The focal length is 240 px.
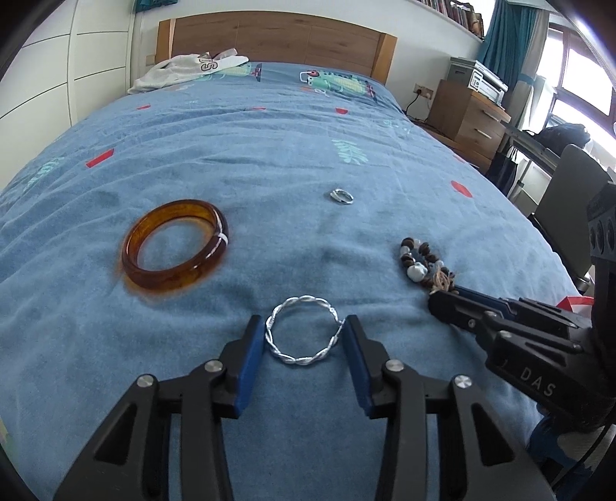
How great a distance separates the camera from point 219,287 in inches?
4.87

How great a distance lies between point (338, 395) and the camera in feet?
0.311

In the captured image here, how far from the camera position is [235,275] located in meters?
0.130

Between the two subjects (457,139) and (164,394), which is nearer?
(164,394)

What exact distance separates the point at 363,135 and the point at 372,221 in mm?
289

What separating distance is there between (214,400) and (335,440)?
0.057 metres

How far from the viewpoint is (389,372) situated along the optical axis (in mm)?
71

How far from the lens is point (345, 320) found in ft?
0.372

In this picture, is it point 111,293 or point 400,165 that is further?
point 400,165

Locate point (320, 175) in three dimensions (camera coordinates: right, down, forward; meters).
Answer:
(0.015, -0.083, 0.226)

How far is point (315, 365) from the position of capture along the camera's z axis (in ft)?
0.339

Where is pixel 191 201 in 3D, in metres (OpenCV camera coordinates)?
(-0.082, -0.042, 0.155)

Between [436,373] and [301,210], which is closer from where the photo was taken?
[436,373]

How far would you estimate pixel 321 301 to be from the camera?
0.417ft

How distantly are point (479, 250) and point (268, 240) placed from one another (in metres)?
0.212

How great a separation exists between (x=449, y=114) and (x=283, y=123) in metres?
1.569

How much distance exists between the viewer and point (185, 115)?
330mm
